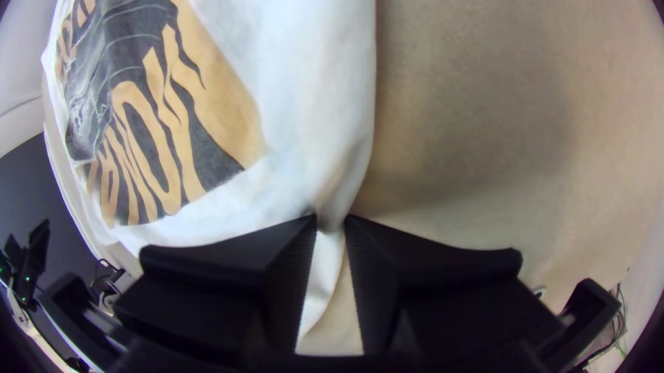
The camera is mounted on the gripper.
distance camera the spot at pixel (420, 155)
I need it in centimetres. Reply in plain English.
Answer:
The depth of the spot at pixel (420, 155) is 9.7 centimetres.
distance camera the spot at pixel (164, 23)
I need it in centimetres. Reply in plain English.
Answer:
The depth of the spot at pixel (164, 23) is 9.9 centimetres.
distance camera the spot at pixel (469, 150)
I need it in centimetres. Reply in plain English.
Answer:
The depth of the spot at pixel (469, 150) is 9.0 centimetres.
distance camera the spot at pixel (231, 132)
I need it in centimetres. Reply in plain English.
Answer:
The depth of the spot at pixel (231, 132) is 11.2 centimetres.
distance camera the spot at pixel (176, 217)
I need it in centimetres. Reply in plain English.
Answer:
The depth of the spot at pixel (176, 217) is 15.1 centimetres.
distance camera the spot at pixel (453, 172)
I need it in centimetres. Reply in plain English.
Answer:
The depth of the spot at pixel (453, 172) is 9.5 centimetres.
